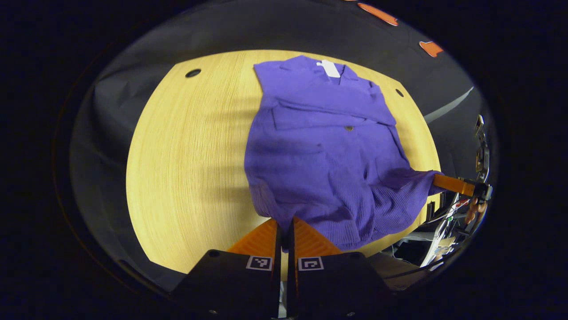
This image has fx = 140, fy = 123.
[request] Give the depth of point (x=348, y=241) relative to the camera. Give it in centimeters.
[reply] Somewhere near 17.1 cm.
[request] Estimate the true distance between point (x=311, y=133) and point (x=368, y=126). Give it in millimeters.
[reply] Just about 180 mm.
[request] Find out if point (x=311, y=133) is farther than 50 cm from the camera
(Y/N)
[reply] N
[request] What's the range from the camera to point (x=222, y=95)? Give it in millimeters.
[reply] Roughly 310 mm.
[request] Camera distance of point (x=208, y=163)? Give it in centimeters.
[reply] I'd estimate 25.5 cm.
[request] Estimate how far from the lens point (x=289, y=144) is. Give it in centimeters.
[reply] I'd say 27.7 cm.
